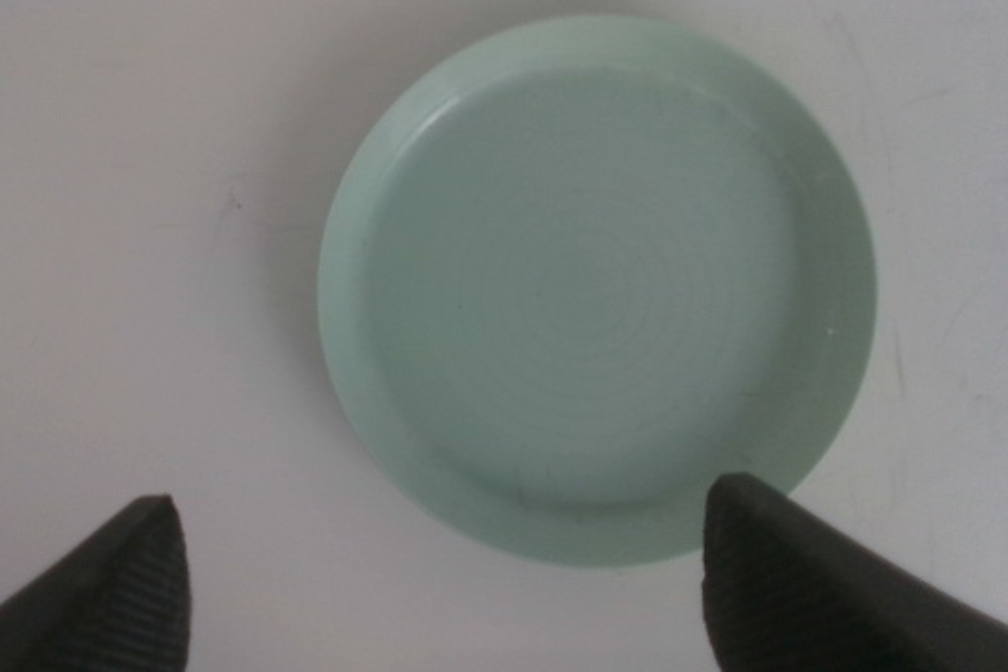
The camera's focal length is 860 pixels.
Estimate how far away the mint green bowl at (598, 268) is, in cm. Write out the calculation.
Actual size: about 18.0 cm
Opposite edges: (359, 436), (828, 143)
Size in pixels = sqrt((828 - 359)^2 + (436 - 143)^2) = 553 px
Distance = focal length * actual size / size in pixels = 860 * 18.0 / 553 = 28.0 cm
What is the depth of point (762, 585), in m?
0.099
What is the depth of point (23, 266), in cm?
30.8
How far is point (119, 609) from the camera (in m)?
0.095
